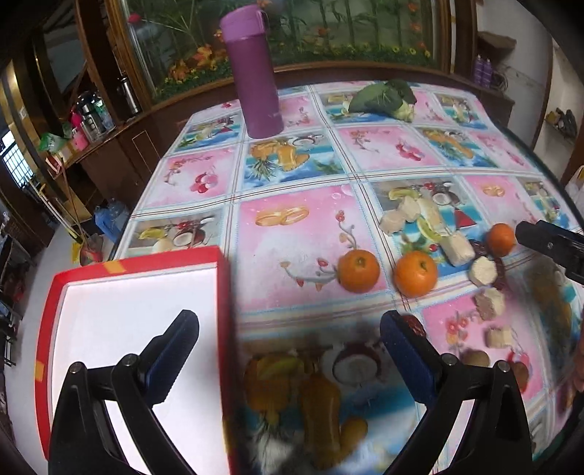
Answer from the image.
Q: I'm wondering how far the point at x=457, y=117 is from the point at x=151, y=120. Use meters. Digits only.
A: 1.454
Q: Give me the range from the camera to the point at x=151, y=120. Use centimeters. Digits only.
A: 100.2
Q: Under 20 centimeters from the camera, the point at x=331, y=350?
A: yes
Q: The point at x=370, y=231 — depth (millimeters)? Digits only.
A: 201
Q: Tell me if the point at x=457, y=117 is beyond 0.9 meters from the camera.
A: no
